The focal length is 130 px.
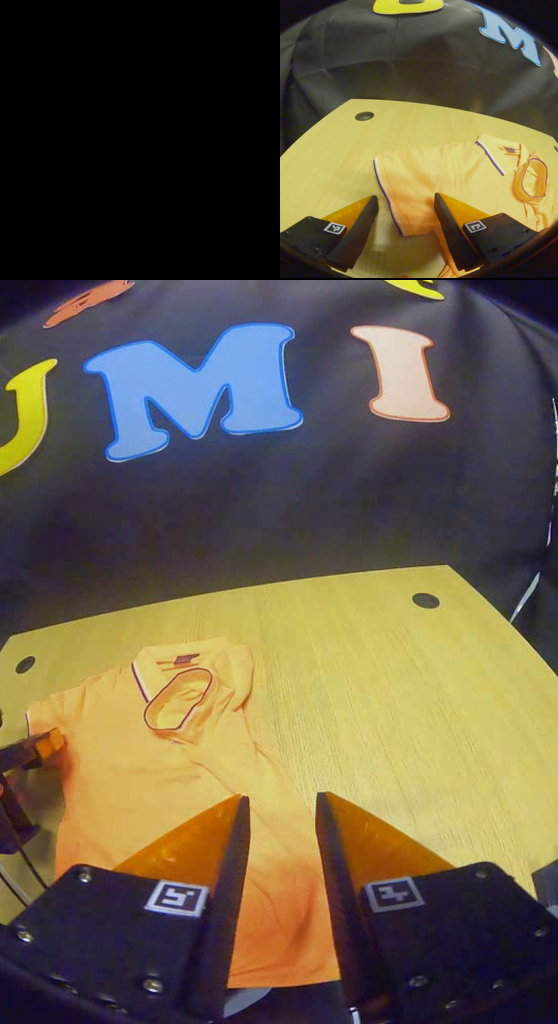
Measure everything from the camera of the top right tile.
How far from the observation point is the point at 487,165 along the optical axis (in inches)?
8.68

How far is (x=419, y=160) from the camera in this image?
208 mm

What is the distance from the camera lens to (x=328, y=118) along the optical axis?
0.30 metres

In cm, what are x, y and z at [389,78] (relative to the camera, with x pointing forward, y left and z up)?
(39.4, 10.3, 25.3)

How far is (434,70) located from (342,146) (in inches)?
15.37

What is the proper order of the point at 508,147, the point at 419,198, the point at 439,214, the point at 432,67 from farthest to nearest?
the point at 432,67, the point at 508,147, the point at 419,198, the point at 439,214

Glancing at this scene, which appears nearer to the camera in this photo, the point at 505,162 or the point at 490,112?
the point at 505,162

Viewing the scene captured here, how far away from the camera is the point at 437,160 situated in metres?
0.21

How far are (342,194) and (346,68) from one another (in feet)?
1.64

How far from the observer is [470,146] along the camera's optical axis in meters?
0.26

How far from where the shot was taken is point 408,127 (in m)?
0.30

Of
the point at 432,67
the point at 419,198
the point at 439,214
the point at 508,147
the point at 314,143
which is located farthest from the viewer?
the point at 432,67

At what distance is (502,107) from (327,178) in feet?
2.04

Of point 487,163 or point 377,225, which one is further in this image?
point 487,163

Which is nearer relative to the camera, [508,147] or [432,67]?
[508,147]

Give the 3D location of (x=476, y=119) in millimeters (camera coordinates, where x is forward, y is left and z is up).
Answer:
(395, -203, 77)

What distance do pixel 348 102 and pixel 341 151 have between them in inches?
11.94

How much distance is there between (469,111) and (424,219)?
1.415 feet

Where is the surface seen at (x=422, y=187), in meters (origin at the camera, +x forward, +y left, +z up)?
(0.170, -0.007, -0.080)

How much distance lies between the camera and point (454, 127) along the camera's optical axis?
33.2 cm

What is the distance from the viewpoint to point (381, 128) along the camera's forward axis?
0.29 m

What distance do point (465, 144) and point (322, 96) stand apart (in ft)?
2.04

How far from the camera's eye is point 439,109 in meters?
0.42
